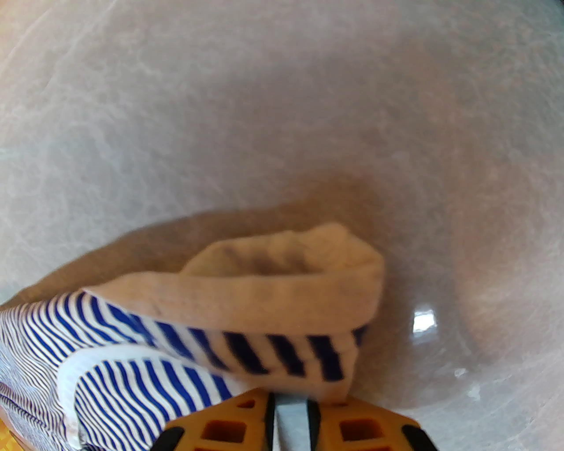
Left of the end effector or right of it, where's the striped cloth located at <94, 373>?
Confirmed: left.
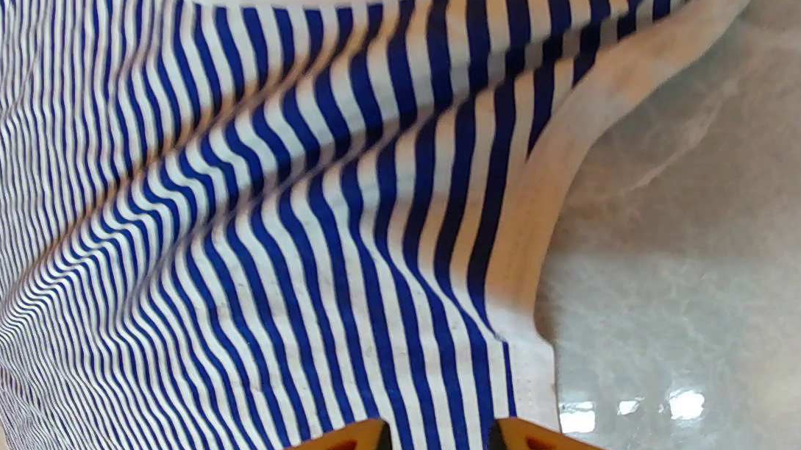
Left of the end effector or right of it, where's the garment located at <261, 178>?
Confirmed: left.
